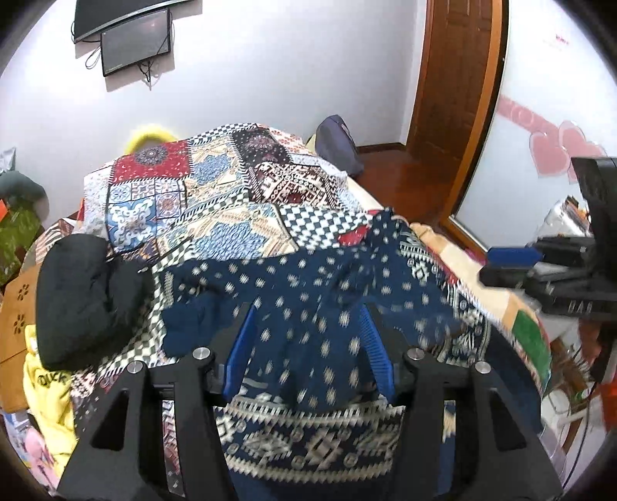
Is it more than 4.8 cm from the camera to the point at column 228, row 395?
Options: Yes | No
Yes

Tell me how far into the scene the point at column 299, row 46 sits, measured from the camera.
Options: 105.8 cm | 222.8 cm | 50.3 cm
105.8 cm

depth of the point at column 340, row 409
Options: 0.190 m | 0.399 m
0.190 m

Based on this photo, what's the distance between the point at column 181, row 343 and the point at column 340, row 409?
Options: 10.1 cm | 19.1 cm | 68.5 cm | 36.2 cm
19.1 cm

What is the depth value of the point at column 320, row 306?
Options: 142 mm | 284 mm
284 mm

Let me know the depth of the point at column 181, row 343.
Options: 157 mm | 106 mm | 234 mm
234 mm

